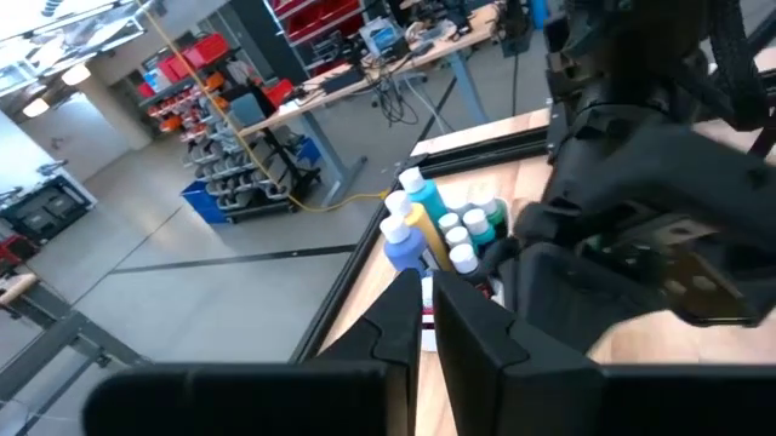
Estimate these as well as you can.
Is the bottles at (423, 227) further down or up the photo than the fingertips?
up

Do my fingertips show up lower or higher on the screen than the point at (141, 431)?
higher

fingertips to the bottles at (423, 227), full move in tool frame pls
right: 2.8 cm / down: 11.4 cm / forward: 35.2 cm

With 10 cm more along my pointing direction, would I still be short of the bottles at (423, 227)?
yep

